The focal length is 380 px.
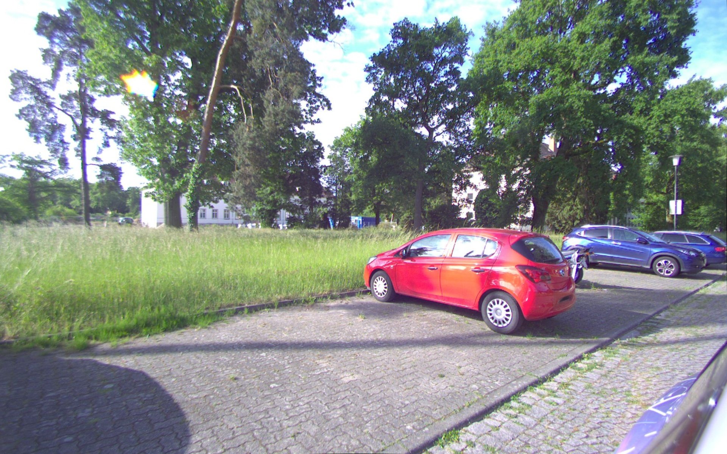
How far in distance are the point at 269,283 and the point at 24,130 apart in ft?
139

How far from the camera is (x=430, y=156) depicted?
109 feet

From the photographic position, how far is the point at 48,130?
36.9 m

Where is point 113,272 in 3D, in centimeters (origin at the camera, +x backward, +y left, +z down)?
(-610, 397, 78)

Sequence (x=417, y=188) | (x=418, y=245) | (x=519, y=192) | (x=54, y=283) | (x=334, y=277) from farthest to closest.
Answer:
(x=519, y=192) > (x=417, y=188) > (x=334, y=277) > (x=418, y=245) > (x=54, y=283)

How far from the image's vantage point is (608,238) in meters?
13.4

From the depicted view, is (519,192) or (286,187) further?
(286,187)

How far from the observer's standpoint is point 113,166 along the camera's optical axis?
36.1 meters

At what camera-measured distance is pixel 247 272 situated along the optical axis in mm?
7650

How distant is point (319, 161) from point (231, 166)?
103ft

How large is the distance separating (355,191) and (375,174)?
2954 centimetres

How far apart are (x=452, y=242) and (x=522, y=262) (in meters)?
1.22

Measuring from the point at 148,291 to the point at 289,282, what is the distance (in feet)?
8.31

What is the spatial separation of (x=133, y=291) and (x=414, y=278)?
462 cm

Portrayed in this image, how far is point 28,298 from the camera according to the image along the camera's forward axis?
16.7ft

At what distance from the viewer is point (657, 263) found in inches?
487

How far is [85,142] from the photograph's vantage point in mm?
36129

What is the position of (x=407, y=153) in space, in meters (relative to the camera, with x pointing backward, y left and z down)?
(-26.17, -3.42, -4.65)

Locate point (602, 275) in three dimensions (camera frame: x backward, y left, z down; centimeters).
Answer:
(-1184, -768, 159)

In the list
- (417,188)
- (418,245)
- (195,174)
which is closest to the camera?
(418,245)

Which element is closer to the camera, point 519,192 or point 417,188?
point 417,188

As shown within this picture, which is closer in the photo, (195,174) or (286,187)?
(195,174)

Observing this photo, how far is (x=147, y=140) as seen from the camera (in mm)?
25692
